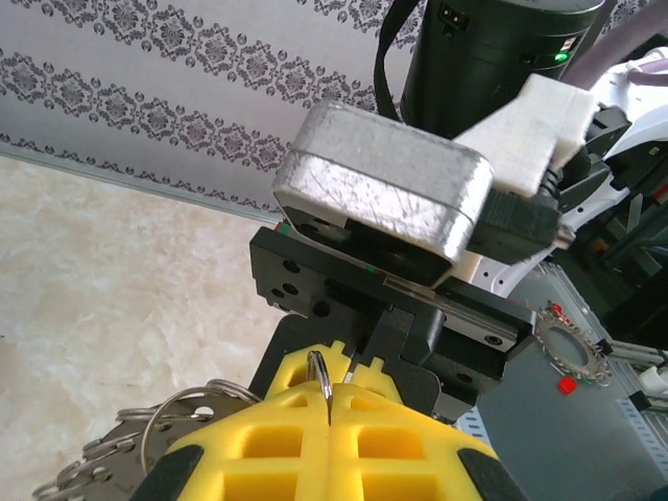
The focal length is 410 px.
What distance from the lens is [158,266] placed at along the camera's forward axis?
52.8 cm

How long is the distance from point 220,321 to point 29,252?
0.232m

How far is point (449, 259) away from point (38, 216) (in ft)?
1.893

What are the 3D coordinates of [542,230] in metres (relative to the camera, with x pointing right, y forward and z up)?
(0.044, 0.084, 0.005)

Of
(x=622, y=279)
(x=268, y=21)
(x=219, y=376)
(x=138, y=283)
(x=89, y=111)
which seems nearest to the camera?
(x=219, y=376)

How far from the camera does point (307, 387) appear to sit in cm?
8.7

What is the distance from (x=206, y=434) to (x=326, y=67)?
2.042 feet

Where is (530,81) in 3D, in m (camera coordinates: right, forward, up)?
(0.048, 0.096, 0.040)

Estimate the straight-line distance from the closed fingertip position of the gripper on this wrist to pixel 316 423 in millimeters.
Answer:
23

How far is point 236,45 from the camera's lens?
0.575 metres

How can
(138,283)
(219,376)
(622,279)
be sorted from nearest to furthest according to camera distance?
(219,376) < (138,283) < (622,279)

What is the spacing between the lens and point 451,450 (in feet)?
0.207

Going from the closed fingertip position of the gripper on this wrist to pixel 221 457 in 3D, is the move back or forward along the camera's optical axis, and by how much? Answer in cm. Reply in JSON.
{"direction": "back", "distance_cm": 3.3}

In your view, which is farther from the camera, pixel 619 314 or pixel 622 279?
pixel 622 279

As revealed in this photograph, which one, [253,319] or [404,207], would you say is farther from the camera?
[253,319]

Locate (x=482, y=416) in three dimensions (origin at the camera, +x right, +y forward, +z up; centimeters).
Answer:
(21.7, 56.9, -22.7)

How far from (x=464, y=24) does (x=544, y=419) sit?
647 millimetres

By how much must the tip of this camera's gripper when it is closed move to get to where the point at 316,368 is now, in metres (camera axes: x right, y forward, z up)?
(-0.004, 0.015, 0.004)

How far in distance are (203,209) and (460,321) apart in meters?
0.565

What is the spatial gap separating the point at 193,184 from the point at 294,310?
0.614 meters

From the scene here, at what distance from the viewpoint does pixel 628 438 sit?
66.0 cm

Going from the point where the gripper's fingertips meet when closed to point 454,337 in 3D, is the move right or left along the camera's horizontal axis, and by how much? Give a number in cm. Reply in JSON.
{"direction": "right", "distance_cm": 4.7}

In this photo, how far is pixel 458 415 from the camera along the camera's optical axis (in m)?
0.169

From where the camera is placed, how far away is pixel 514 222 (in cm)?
8.4

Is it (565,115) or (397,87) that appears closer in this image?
(565,115)

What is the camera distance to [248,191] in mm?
744

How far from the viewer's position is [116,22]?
539mm
